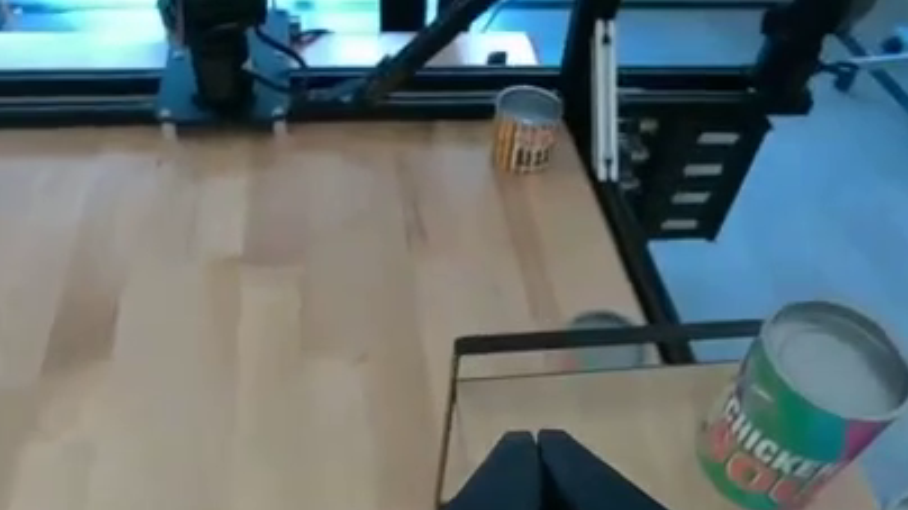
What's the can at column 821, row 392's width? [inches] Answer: I'd say 2.3 inches.
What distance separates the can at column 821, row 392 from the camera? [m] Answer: 0.288 meters, roughly.
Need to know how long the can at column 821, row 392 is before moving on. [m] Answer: 0.099 meters end to end.
